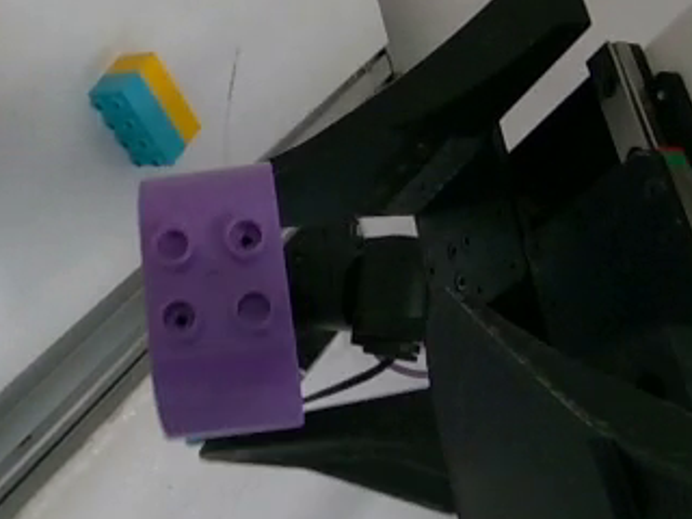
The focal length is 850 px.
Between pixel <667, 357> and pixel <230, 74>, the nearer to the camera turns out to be pixel <667, 357>.
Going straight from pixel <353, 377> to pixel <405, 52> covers 350 mm.
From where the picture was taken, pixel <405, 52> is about 874 mm away.
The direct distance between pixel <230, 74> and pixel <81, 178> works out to 163 mm.
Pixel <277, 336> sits 187 mm from the camera.
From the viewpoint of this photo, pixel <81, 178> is 511 mm away.
